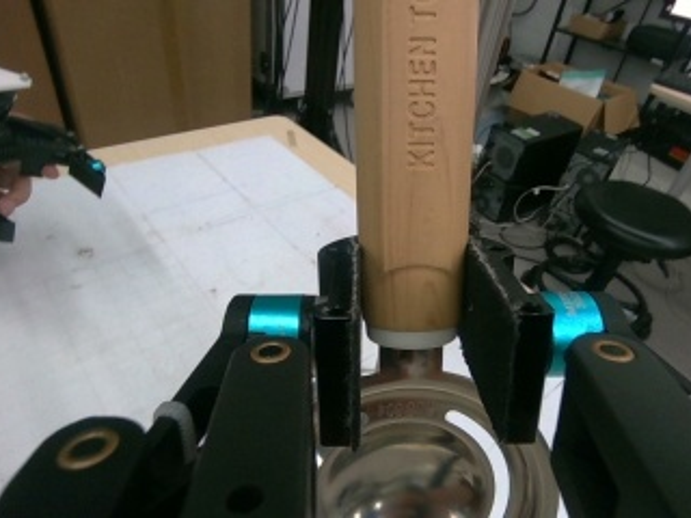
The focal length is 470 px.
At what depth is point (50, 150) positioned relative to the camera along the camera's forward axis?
1.438 ft

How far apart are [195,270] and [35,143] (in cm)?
18.9

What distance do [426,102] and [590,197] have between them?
50.68 inches

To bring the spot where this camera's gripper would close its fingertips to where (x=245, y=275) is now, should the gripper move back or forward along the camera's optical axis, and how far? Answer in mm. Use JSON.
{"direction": "forward", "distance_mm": 414}

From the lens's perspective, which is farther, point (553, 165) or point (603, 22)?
point (603, 22)

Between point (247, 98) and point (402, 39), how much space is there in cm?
224.8

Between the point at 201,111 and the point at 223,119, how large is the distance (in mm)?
111

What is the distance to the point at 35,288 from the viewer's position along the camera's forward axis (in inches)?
18.88

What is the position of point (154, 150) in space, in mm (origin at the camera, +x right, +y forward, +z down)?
(-297, 739, -170)

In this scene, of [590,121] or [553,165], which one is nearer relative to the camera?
[553,165]

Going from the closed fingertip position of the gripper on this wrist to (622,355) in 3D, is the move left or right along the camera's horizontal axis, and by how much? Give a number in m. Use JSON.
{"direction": "right", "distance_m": 0.027}

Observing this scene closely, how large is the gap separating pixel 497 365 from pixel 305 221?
0.55 metres

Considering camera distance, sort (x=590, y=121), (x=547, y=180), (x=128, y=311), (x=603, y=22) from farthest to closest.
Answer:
(x=603, y=22) → (x=590, y=121) → (x=547, y=180) → (x=128, y=311)

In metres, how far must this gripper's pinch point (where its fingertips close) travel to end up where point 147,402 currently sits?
0.35

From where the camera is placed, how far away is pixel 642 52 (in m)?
2.55

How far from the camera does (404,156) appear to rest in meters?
0.09

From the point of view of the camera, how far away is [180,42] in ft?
6.08

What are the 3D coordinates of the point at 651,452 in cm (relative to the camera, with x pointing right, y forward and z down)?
(3.2, 4.8, 2.0)

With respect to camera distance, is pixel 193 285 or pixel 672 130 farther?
pixel 672 130

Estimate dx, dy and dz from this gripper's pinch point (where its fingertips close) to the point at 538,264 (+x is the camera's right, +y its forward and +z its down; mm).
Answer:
(686, 1558, 13)

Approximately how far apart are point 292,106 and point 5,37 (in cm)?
112.3

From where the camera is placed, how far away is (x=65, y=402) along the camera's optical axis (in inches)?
15.25

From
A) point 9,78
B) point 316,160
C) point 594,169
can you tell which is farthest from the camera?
point 594,169

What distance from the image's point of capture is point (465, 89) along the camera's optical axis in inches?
3.46

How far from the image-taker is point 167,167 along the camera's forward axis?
0.69 meters

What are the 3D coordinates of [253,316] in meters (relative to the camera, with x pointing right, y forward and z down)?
(-0.016, 0.082, 0.010)

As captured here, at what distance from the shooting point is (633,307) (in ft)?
4.71
